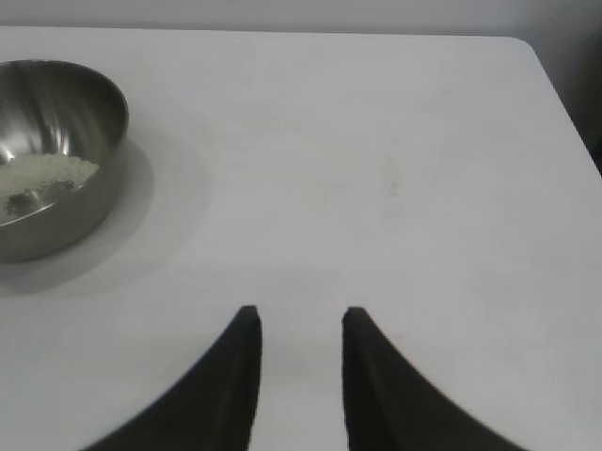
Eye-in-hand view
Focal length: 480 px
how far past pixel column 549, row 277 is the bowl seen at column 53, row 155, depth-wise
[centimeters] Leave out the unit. 6.7
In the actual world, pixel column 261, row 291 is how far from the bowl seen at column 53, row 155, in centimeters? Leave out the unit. 23.4
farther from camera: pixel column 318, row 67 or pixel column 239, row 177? pixel column 318, row 67
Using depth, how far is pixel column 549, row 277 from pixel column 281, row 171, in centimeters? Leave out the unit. 23.2
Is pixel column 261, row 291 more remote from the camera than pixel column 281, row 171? No.
